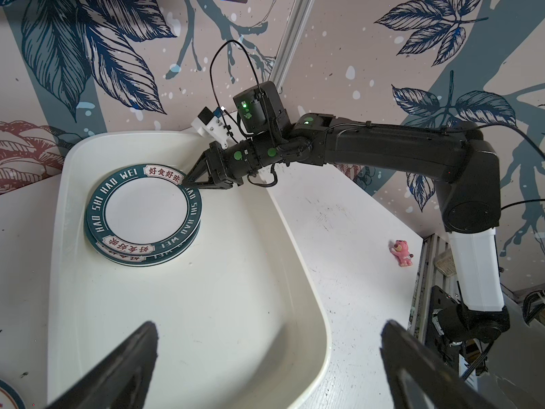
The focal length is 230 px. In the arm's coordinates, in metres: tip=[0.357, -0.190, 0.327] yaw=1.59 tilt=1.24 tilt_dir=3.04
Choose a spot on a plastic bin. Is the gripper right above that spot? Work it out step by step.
Plastic bin: pixel (322, 320)
Going straight down, the gripper lands at: (193, 401)
Gap right in the picture ≈ 0.170 m
Gap up in the picture ≈ 0.088 m
Picture right, in the arm's axes = (cos(yaw), sin(yaw)) = (cos(1.59), sin(1.59)) = (-0.019, 1.000)
Picture up, in the arm's axes = (-sin(yaw), cos(yaw)) = (-1.000, -0.019)
Move = gap right * picture right + gap up * picture up = 0.170 * (-0.019, 1.000) + 0.088 * (-1.000, -0.019) = (-0.091, 0.168) m
New position = tip + move = (0.357, -0.190) + (-0.091, 0.168) = (0.266, -0.022) m
Length of the move = sqrt((-0.091)^2 + 0.168^2) = 0.191 m
Lined up (within 0.02 m)? 0.191 >= 0.02, so no
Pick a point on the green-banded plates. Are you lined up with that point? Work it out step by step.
Green-banded plates: pixel (146, 212)
Going straight down, the gripper lands at: (193, 401)
Gap right in the picture ≈ -0.137 m
Gap up in the picture ≈ 0.250 m
Picture right, in the arm's axes = (cos(yaw), sin(yaw)) = (cos(1.59), sin(1.59)) = (-0.019, 1.000)
Picture up, in the arm's axes = (-sin(yaw), cos(yaw)) = (-1.000, -0.019)
Move = gap right * picture right + gap up * picture up = -0.137 * (-0.019, 1.000) + 0.250 * (-1.000, -0.019) = (-0.247, -0.142) m
New position = tip + move = (0.357, -0.190) + (-0.247, -0.142) = (0.110, -0.332) m
Length of the move = sqrt((-0.247)^2 + (-0.142)^2) = 0.285 m
Lined up (within 0.02 m)? 0.285 >= 0.02, so no
